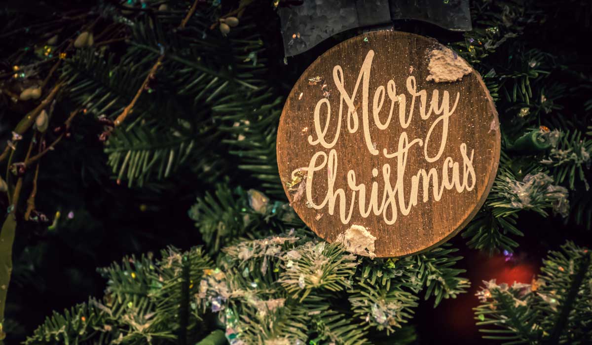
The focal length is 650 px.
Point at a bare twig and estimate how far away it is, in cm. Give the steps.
Pixel: (138, 93)
Edge pixels: (116, 125), (163, 55)
Apparent size = sqrt((163 - 116)**2 + (125 - 55)**2) = 84 px
Actual size ~ 4.1 cm
Depth = focal length * actual size / apparent size = 650 * 4.1 / 84 = 31.7 cm
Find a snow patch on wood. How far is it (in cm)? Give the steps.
Pixel: (446, 65)
Edge pixels: (429, 62), (471, 70)
Apparent size = sqrt((471 - 429)**2 + (70 - 62)**2) = 43 px
Actual size ~ 1.8 cm
Depth = focal length * actual size / apparent size = 650 * 1.8 / 43 = 27.2 cm
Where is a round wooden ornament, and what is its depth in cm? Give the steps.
Pixel: (388, 144)
Edge pixels: (326, 240), (447, 49)
Apparent size = sqrt((447 - 326)**2 + (240 - 49)**2) = 226 px
Actual size ~ 9.9 cm
Depth = focal length * actual size / apparent size = 650 * 9.9 / 226 = 28.5 cm
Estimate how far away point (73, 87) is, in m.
0.346
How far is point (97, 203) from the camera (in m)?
0.401
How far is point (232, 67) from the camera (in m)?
0.329
